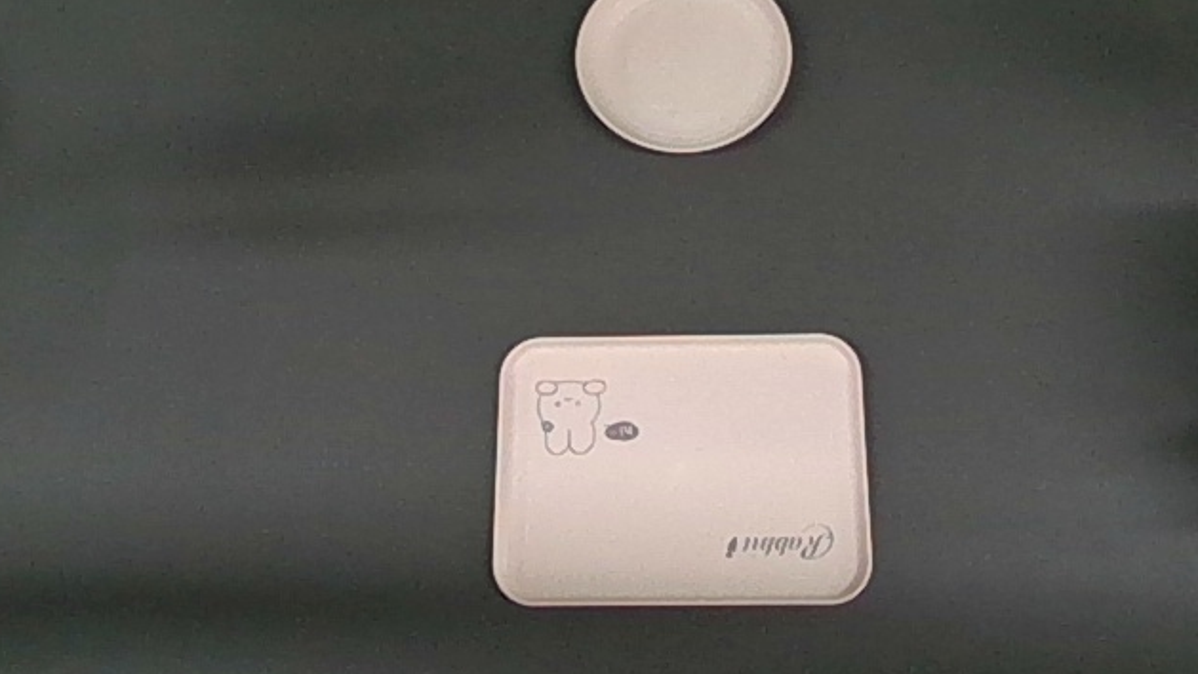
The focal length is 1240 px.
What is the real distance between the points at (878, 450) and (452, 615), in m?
0.370
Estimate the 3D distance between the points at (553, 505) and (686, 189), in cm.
29.9
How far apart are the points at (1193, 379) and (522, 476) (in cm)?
56.5
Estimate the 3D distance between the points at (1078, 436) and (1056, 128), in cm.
27.5
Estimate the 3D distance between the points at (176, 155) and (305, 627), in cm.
44.3
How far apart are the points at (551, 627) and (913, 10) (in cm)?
63.8
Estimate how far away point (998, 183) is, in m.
1.102
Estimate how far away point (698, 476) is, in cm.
102.4
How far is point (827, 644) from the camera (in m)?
0.976
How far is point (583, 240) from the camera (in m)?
1.104
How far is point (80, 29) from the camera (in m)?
1.198
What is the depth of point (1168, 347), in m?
1.040
